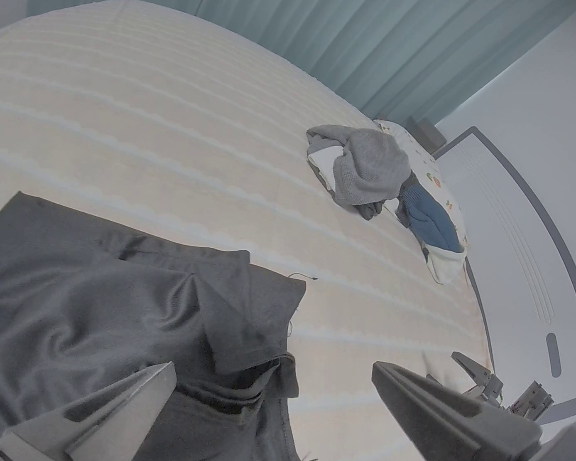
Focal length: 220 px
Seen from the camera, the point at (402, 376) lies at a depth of 67 mm.
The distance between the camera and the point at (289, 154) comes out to 390 mm.
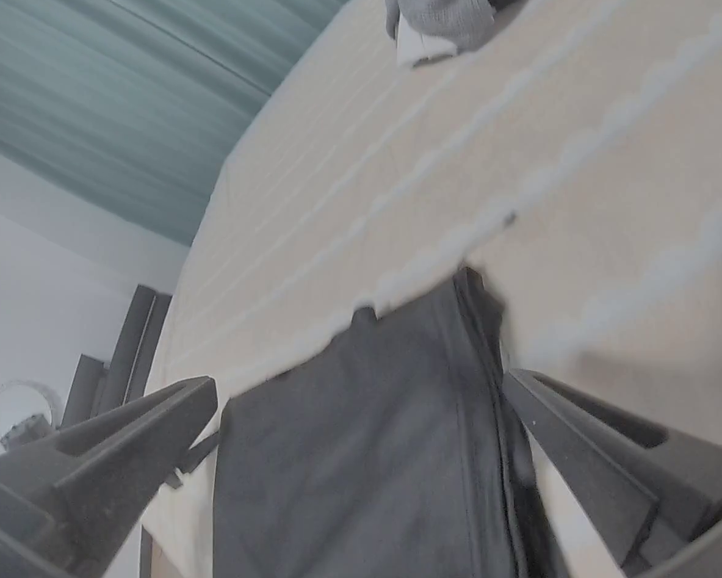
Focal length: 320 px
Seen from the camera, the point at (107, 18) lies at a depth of 865 mm.
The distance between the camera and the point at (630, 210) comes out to 109 mm.
